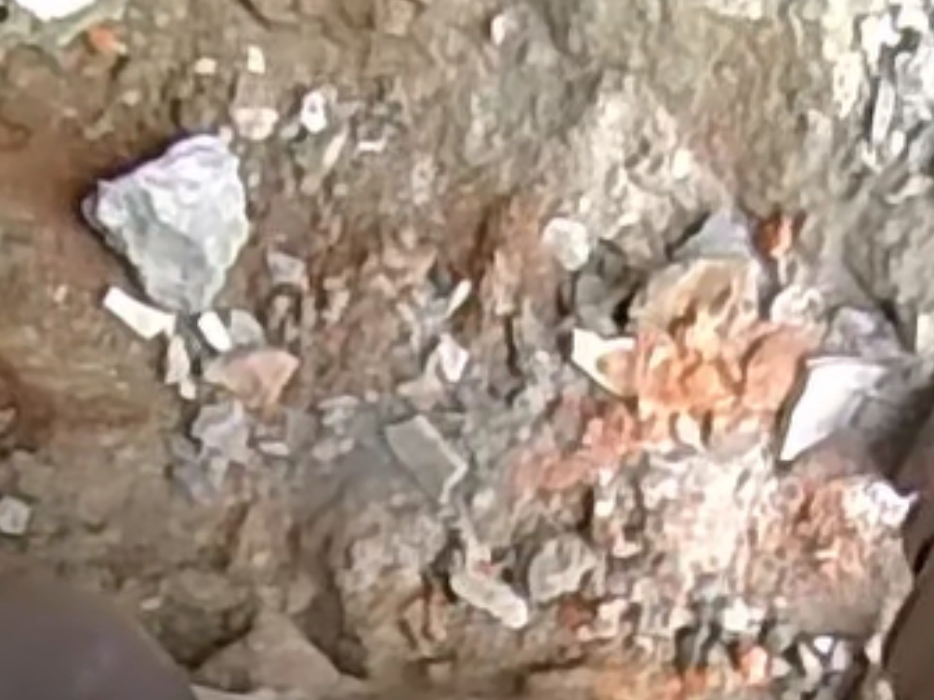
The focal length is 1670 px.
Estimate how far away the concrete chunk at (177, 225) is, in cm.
75.5
